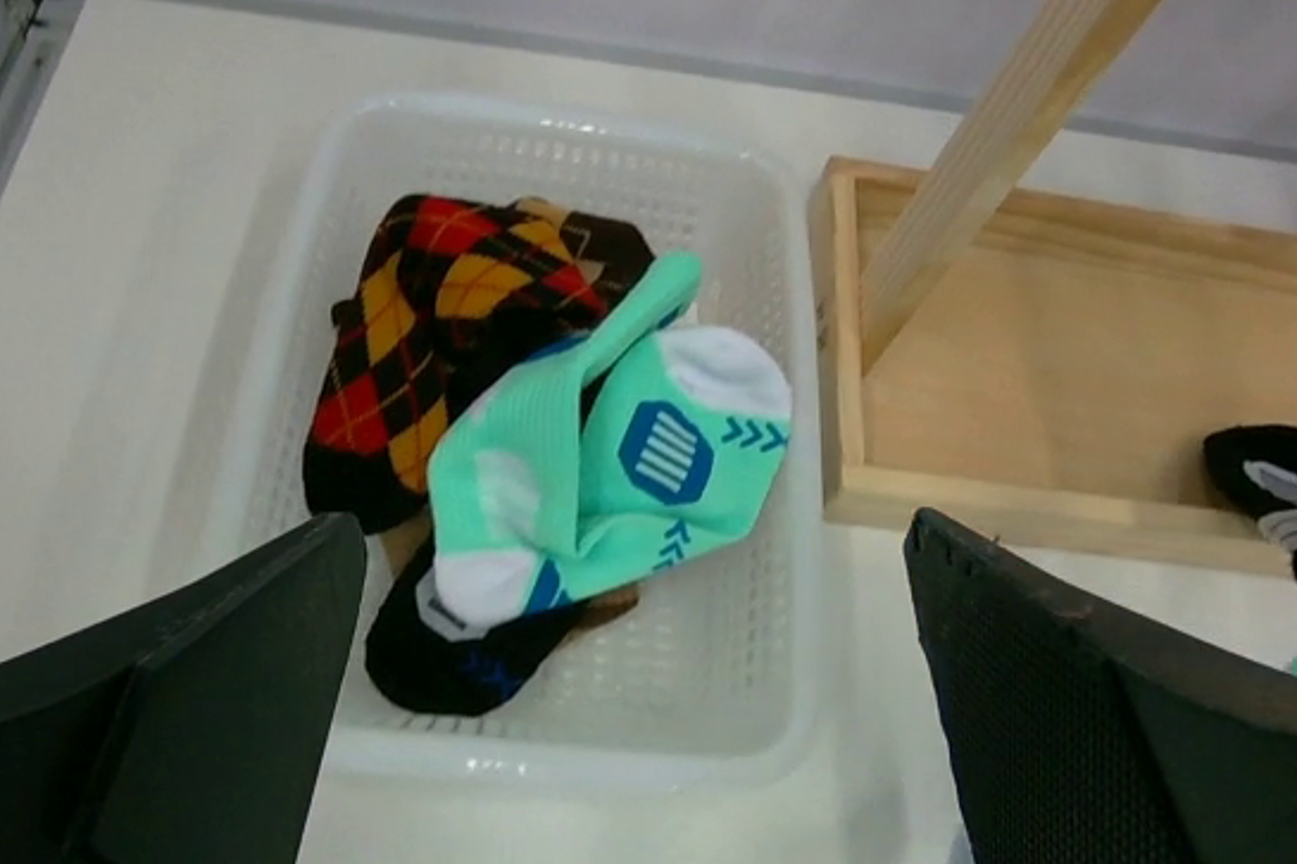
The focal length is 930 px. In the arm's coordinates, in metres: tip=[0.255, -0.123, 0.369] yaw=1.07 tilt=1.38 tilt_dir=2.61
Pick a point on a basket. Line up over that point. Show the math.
Basket: at (693, 693)
Going straight down, the gripper lands at: (532, 767)
Offset right in the image ≈ 0.087 m
Offset up in the image ≈ 0.053 m
Image right, in the arm's axes = (cos(yaw), sin(yaw)) = (cos(1.07), sin(1.07)) = (0.480, 0.877)
Image up, in the arm's axes = (-sin(yaw), cos(yaw)) = (-0.877, 0.480)
Move = offset right * image right + offset up * image up = 0.087 * (0.480, 0.877) + 0.053 * (-0.877, 0.480) = (-0.005, 0.102) m
New position = tip + move = (0.255, -0.123) + (-0.005, 0.102) = (0.250, -0.021) m
Distance to move = sqrt((-0.005)^2 + 0.102^2) = 0.102 m
Already lined up (within 0.02 m)? 0.102 >= 0.02, so no
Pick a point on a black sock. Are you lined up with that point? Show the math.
Black sock: at (434, 674)
Going straight down, the gripper lands at: (532, 767)
Offset right in the image ≈ -0.046 m
Offset up in the image ≈ 0.050 m
Image right, in the arm's axes = (cos(yaw), sin(yaw)) = (cos(1.07), sin(1.07)) = (0.480, 0.877)
Image up, in the arm's axes = (-sin(yaw), cos(yaw)) = (-0.877, 0.480)
Move = offset right * image right + offset up * image up = -0.046 * (0.480, 0.877) + 0.050 * (-0.877, 0.480) = (-0.066, -0.016) m
New position = tip + move = (0.255, -0.123) + (-0.066, -0.016) = (0.189, -0.139) m
Distance to move = sqrt((-0.066)^2 + (-0.016)^2) = 0.068 m
Lined up (within 0.02 m)? 0.068 >= 0.02, so no
